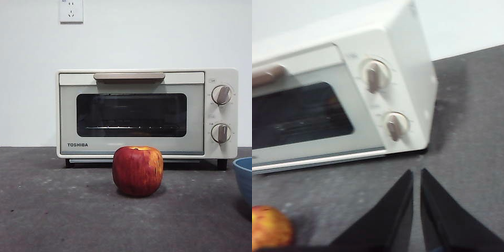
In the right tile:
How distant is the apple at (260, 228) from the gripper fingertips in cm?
25.5 centimeters
